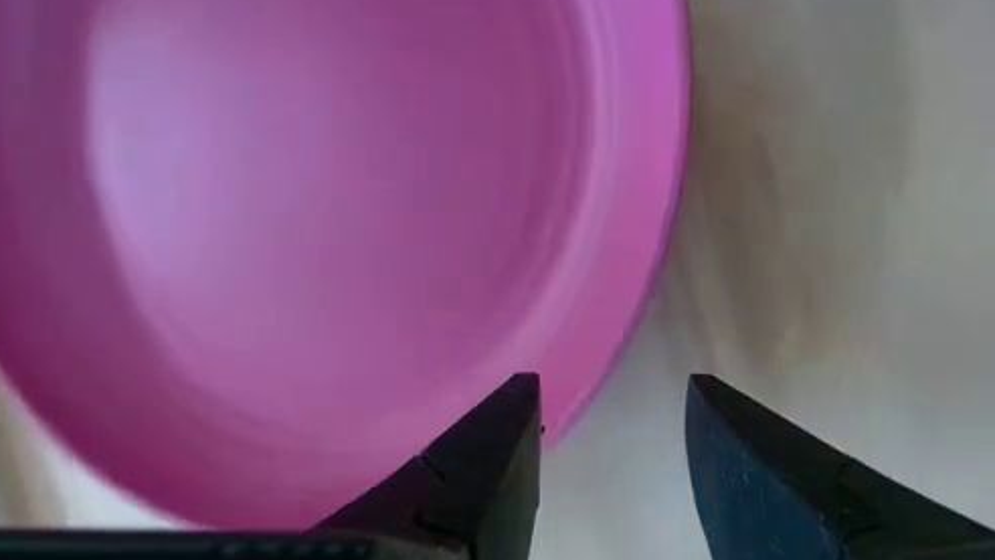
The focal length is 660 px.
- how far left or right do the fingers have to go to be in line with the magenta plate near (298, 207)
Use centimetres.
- It comes to 7.6 cm left.
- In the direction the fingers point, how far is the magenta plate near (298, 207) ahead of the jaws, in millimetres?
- Estimated 63 mm.
